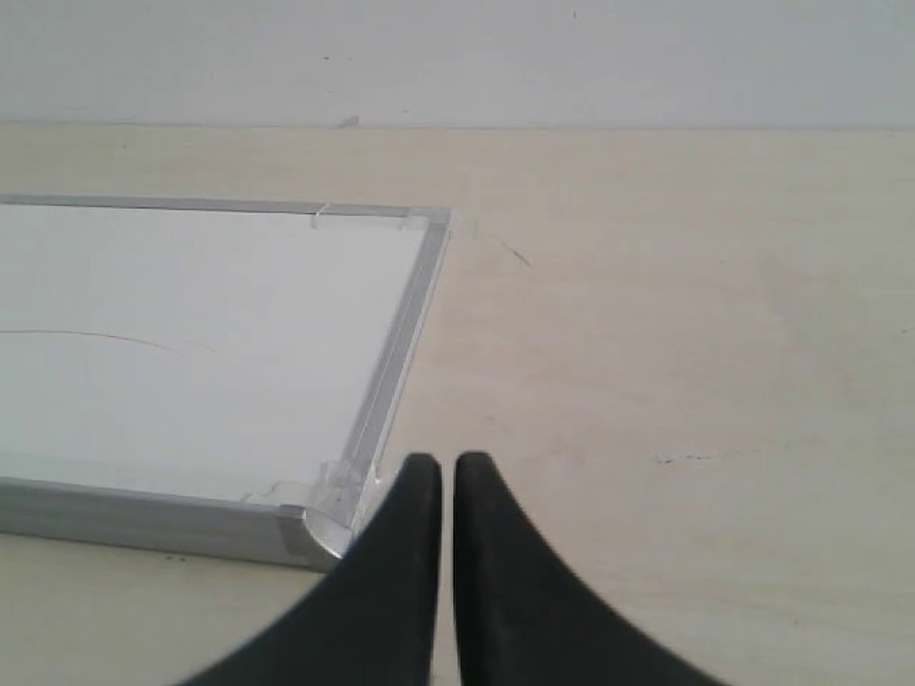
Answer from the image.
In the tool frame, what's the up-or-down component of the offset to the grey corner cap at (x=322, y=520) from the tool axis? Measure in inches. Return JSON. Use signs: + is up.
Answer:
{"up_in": -4.5}
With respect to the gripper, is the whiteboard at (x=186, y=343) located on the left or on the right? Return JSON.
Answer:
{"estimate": "left"}
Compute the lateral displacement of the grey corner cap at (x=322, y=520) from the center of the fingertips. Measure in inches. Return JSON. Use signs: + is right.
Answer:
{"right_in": -2.1}
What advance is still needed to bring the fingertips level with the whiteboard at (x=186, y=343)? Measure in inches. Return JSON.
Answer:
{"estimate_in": 11.5}
